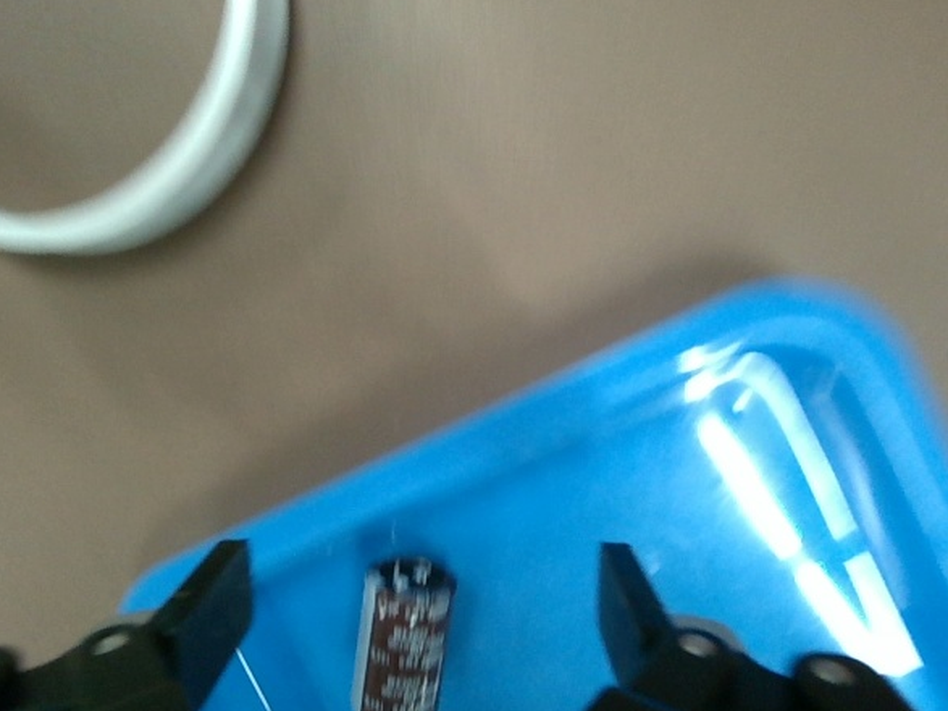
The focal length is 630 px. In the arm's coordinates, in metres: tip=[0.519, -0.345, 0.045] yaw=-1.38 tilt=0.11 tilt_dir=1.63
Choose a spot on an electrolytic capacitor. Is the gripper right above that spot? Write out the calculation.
Electrolytic capacitor: at (407, 639)
Where the gripper would land: (450, 513)
Gap right in the image ≈ -0.011 m
Gap up in the image ≈ -0.035 m
Image right, in the arm's axes = (cos(yaw), sin(yaw)) = (cos(-1.38), sin(-1.38)) = (0.190, -0.982)
Image up, in the arm's axes = (-sin(yaw), cos(yaw)) = (0.982, 0.190)
Move = gap right * image right + gap up * image up = -0.011 * (0.190, -0.982) + (-0.035) * (0.982, 0.190) = (-0.036, 0.004) m
Goal = tip + move = (0.519, -0.345) + (-0.036, 0.004) = (0.483, -0.341) m
Distance to move = sqrt((-0.036)^2 + 0.004^2) = 0.036 m
Lined up (within 0.02 m)? 0.036 >= 0.02, so no
